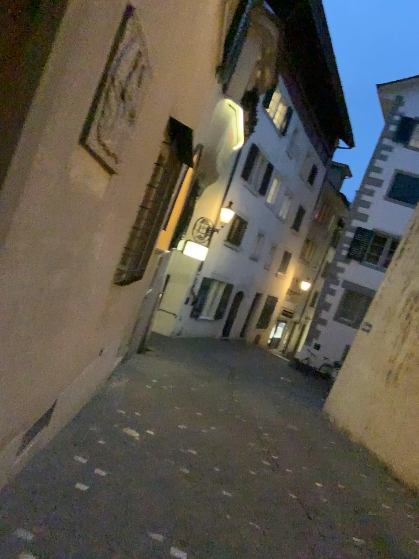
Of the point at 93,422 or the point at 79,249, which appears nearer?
the point at 79,249

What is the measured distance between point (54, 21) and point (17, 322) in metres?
1.21

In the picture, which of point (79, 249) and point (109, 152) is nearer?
point (109, 152)

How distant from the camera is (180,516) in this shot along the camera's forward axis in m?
3.51

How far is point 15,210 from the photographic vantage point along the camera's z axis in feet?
5.16

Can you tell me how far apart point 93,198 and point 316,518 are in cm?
368

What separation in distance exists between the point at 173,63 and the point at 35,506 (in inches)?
119

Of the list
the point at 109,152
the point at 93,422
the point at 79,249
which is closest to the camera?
the point at 109,152

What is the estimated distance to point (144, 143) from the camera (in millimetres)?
3520

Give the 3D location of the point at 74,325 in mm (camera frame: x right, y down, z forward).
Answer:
(-928, 315, 3378)

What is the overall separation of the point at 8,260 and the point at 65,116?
22.0 inches

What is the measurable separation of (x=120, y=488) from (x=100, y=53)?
2915 millimetres

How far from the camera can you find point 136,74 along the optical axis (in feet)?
8.01

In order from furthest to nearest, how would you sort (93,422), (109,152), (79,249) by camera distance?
(93,422) → (79,249) → (109,152)

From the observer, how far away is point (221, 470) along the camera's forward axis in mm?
4957

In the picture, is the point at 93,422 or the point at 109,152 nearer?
the point at 109,152

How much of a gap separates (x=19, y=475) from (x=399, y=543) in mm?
3532

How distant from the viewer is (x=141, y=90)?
2776 millimetres

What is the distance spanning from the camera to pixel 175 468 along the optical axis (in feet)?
14.7

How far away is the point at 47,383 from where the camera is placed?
322cm

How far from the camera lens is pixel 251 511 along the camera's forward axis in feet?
13.7

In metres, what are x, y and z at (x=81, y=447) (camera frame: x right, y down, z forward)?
(-1.04, 1.37, 4.02)

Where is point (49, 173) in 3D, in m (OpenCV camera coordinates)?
(-0.59, -0.39, 1.81)
